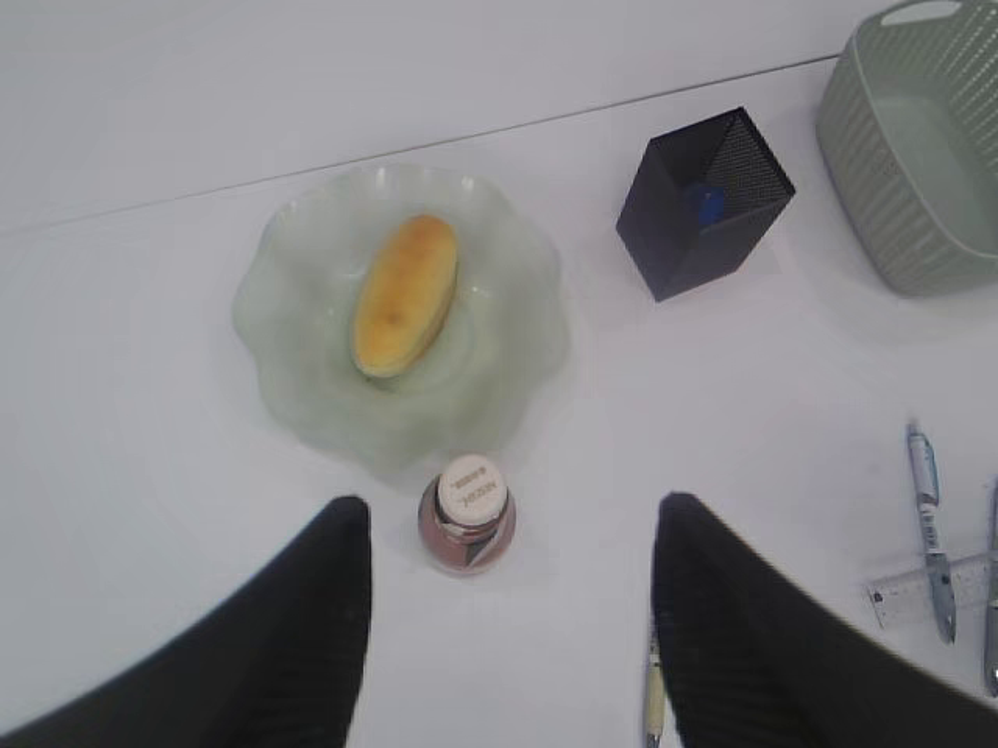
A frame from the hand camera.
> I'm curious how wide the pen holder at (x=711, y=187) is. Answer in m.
0.121 metres.
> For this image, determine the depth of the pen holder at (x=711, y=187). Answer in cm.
55.7 centimetres.
